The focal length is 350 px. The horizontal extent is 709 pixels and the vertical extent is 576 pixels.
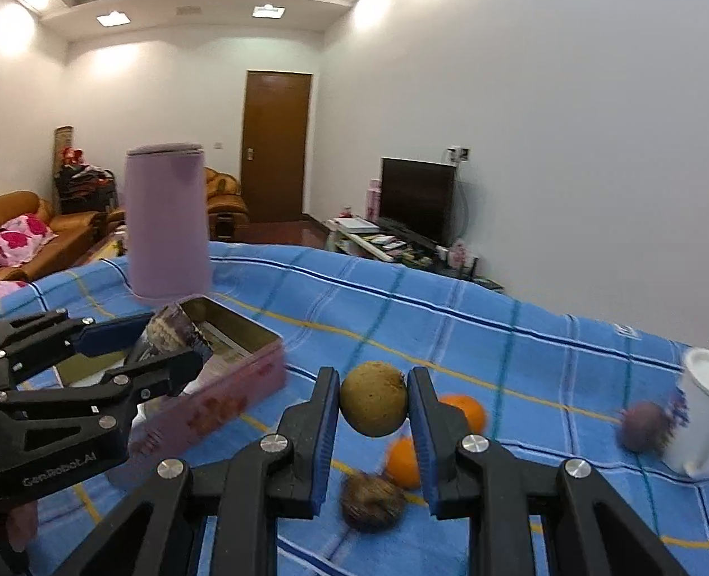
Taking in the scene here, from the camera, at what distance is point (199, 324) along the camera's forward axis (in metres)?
0.383

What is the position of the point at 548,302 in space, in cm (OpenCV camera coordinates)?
(83.9, 6.2, 132.7)

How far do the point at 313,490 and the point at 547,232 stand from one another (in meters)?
1.520

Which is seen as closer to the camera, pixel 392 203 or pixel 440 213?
pixel 440 213

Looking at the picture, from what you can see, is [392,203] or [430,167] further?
[392,203]

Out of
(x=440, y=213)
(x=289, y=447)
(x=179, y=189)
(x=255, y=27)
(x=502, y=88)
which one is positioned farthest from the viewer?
(x=255, y=27)

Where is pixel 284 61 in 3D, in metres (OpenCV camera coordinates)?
(-0.933, -2.922, 3.708)

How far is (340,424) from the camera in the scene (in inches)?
10.52

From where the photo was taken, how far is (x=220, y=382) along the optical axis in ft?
0.801

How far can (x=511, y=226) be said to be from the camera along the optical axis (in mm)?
1494

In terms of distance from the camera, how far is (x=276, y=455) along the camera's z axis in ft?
0.238

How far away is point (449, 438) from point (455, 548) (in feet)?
0.493

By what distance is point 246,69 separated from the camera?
3.572 metres

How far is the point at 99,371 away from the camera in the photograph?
27.8 centimetres

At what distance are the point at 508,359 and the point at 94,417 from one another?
0.363 meters

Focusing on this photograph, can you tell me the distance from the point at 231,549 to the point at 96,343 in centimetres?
16.1

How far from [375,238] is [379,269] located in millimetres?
1744

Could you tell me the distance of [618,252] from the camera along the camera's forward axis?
994mm

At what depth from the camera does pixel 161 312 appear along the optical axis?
16.8cm

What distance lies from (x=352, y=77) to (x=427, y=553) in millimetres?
3598

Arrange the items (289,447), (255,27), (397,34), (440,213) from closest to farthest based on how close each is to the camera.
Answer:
(289,447) < (440,213) < (397,34) < (255,27)

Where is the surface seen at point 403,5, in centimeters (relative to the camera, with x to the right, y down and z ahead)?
(35.8, -222.6, 202.7)

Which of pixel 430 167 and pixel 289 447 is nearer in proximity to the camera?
pixel 289 447
